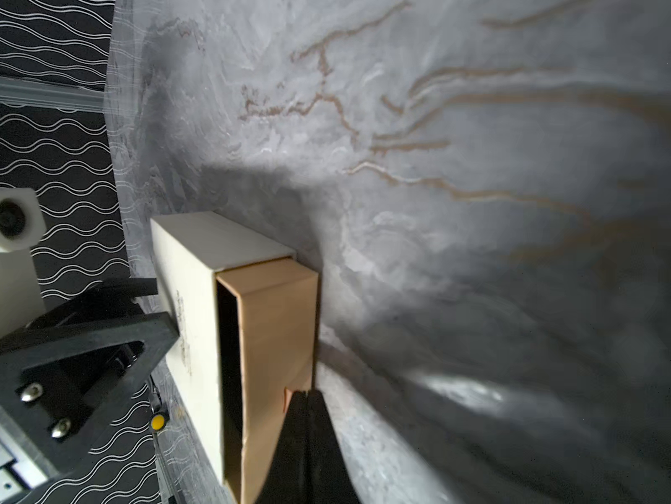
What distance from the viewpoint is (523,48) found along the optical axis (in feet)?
0.18

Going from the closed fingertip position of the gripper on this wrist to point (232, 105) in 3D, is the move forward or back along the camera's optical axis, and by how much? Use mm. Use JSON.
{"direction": "forward", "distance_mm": 36}

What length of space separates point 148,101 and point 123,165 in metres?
0.23

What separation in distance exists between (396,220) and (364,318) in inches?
1.24

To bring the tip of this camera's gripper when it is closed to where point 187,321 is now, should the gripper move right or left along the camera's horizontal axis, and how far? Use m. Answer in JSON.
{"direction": "left", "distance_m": 0.060}

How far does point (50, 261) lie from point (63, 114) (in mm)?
285

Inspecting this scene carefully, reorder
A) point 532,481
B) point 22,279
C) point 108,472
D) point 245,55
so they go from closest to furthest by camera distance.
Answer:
1. point 532,481
2. point 245,55
3. point 22,279
4. point 108,472

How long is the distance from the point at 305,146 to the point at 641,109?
79 mm

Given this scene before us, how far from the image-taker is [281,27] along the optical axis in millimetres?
99

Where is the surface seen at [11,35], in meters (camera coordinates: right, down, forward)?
(-0.485, -0.303, 0.370)

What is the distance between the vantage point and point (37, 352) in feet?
0.39

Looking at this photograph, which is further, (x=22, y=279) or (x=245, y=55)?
(x=22, y=279)

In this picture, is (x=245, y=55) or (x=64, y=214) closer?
(x=245, y=55)

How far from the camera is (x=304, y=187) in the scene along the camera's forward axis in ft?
0.34

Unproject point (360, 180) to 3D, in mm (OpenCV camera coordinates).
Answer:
(7, -20, 84)

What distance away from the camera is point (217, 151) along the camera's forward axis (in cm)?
15.1

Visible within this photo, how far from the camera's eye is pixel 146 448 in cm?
65.2

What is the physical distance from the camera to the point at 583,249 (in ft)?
0.17

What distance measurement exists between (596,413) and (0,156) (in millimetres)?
822

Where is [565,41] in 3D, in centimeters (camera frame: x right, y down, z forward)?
(3.8, -3.3, 5.0)

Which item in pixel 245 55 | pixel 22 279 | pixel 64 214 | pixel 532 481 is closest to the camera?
pixel 532 481

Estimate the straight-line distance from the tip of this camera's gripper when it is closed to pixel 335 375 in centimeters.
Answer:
1.4

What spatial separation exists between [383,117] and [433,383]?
0.07 m

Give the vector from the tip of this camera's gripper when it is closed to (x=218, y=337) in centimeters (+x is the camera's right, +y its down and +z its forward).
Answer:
(-3.4, -2.0, 0.2)

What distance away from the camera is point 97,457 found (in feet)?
1.93

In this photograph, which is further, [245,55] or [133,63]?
[133,63]

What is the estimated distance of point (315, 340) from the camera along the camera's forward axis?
0.11m
